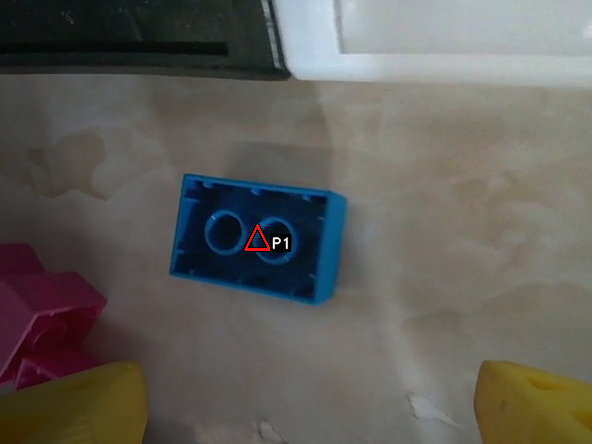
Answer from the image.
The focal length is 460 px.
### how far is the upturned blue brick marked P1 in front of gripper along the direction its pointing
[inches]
1.9

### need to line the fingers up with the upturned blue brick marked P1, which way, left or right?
left

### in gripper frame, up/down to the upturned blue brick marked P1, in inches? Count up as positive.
0.3

